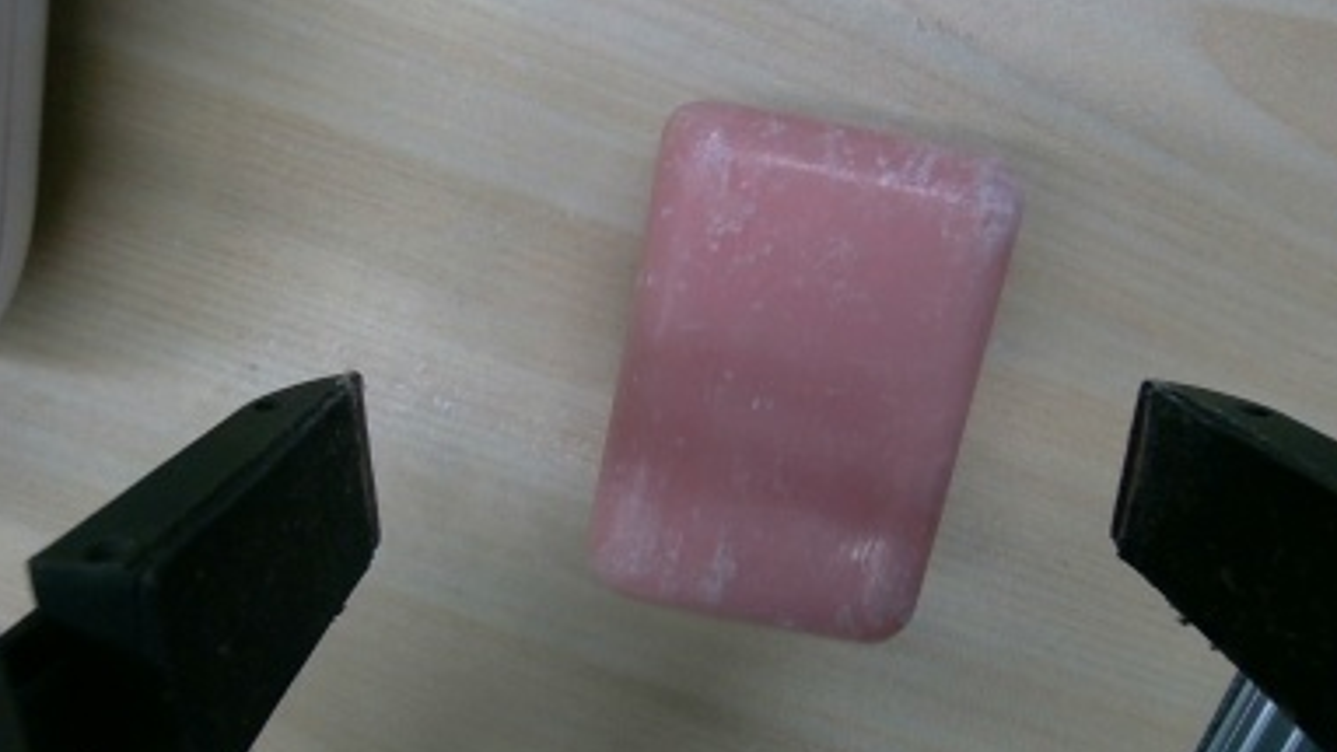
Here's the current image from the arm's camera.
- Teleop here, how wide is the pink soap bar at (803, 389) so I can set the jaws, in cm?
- Just about 5.1 cm.
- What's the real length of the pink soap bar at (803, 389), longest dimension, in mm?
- Around 75 mm long.
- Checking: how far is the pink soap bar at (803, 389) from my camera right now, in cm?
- 10.9 cm from the camera.
